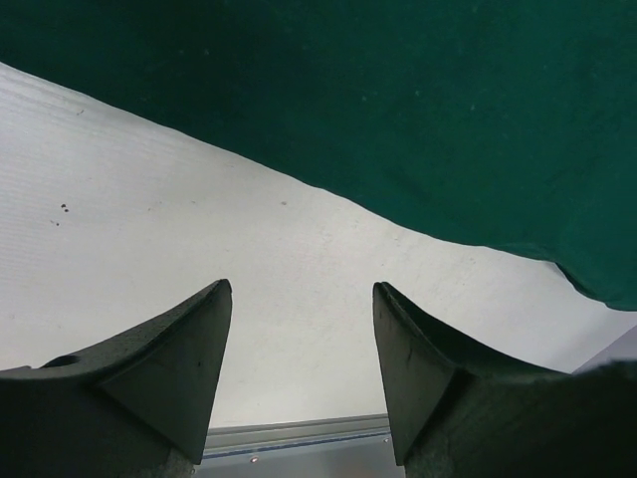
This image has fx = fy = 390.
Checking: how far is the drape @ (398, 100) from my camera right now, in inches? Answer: 8 inches.
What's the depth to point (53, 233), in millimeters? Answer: 194 millimeters.
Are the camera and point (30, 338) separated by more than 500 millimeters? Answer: Nope.
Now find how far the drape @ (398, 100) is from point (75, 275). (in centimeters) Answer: 20 centimeters.
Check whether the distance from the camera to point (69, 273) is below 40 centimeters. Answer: Yep.
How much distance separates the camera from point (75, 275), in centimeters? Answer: 21 centimeters.
